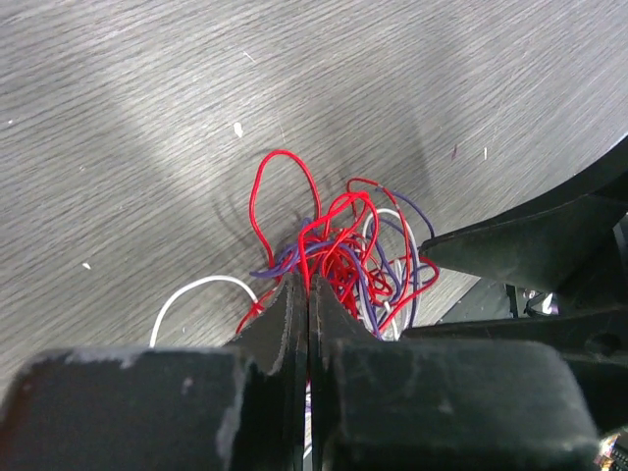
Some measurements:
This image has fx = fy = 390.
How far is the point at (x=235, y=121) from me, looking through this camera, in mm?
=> 162 mm
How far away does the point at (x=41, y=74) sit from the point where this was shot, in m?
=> 0.122 m
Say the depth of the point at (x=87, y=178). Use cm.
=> 13.7 cm
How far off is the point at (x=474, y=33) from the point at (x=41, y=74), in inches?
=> 8.9 in
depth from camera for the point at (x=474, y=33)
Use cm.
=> 23.3 cm
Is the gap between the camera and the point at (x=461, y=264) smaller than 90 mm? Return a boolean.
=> false
